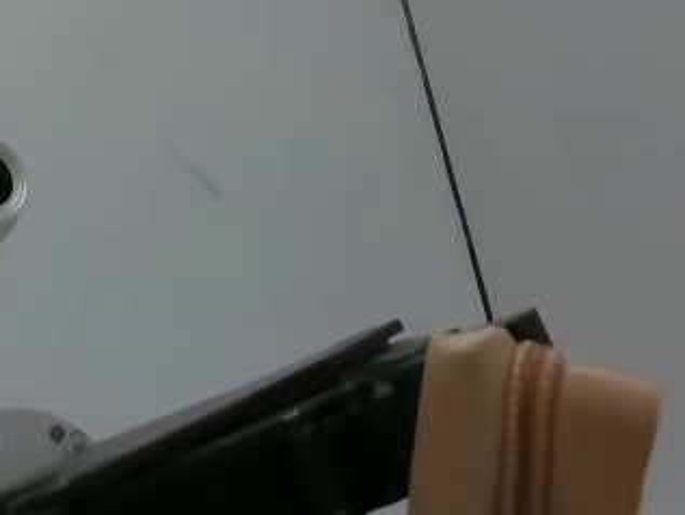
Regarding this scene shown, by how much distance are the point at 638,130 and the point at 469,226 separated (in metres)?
0.18

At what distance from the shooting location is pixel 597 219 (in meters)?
0.78

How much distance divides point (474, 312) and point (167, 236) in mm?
212

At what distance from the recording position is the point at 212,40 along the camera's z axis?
2.707 feet

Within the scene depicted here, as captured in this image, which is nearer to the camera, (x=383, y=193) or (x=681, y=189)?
(x=681, y=189)

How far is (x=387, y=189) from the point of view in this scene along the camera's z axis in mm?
860

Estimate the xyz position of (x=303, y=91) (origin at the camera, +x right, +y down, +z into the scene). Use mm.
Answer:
(-25, -107, 844)

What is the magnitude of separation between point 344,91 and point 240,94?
0.07 meters

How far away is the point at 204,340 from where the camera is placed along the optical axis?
807 millimetres

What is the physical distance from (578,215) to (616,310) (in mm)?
60

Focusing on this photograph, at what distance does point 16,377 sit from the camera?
765 mm

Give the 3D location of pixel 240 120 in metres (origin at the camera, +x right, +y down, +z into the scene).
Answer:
(-0.064, -0.087, 0.828)

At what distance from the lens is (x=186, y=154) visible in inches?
32.00

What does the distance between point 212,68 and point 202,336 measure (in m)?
0.17

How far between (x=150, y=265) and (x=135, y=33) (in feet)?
0.48

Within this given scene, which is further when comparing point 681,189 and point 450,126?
point 450,126

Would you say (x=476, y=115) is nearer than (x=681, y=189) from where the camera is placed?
No

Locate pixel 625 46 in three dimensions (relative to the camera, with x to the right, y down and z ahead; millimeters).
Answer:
(154, -116, 727)

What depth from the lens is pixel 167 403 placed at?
0.80 metres

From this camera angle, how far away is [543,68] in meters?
0.79

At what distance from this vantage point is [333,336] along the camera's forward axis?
2.751 ft
